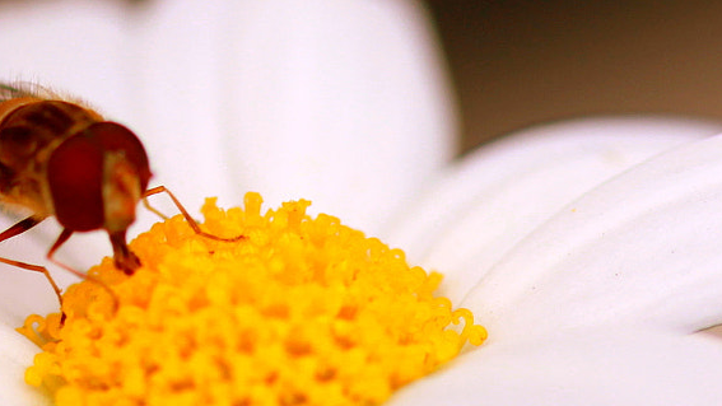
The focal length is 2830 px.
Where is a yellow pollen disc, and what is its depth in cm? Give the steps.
Position in the image: (243, 330)
Edge pixels: (31, 362), (467, 309)
Span in the image = sqrt((467 - 31)**2 + (362 - 309)**2) = 439 px
Actual span ~ 1.0 cm
Depth = focal length * actual span / span in the image = 2830 * 1.0 / 439 = 6.4 cm
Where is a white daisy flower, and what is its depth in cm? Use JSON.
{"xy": [251, 336], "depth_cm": 6.6}
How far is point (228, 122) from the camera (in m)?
0.082
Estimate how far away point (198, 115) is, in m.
0.081
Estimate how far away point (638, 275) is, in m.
0.067
